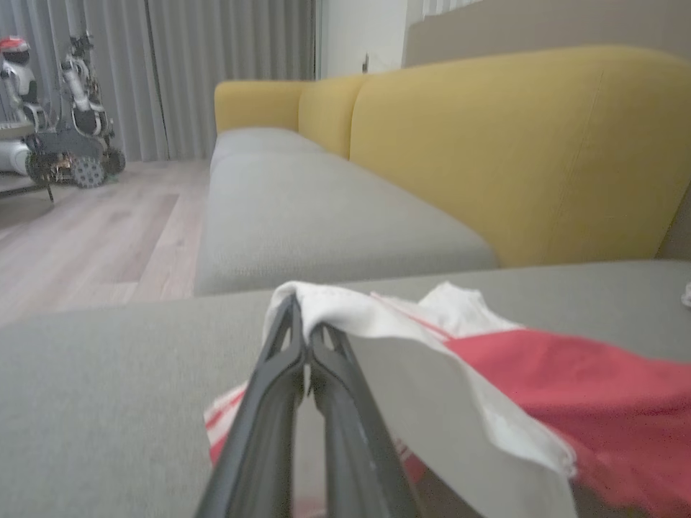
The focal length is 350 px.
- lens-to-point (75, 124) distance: 2.25 meters
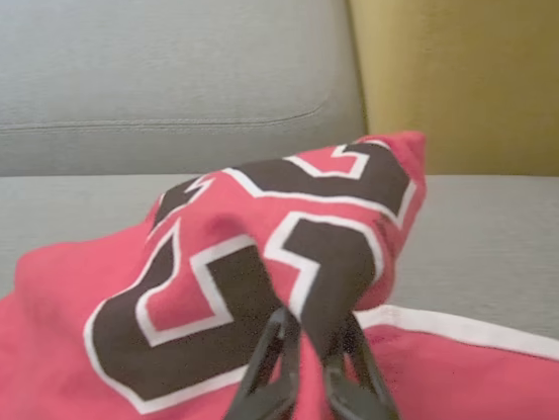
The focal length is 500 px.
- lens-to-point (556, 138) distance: 0.44 meters
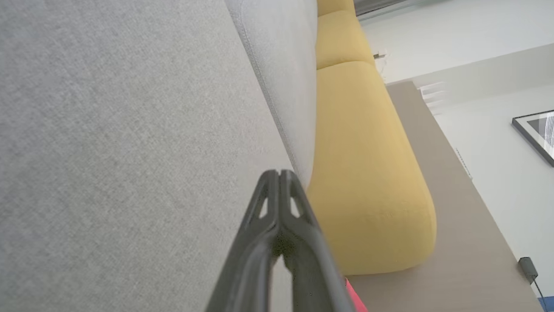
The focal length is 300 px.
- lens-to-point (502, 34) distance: 2.04 meters
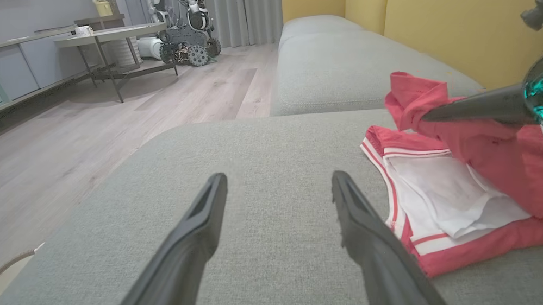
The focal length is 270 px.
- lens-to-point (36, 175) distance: 1.17 meters
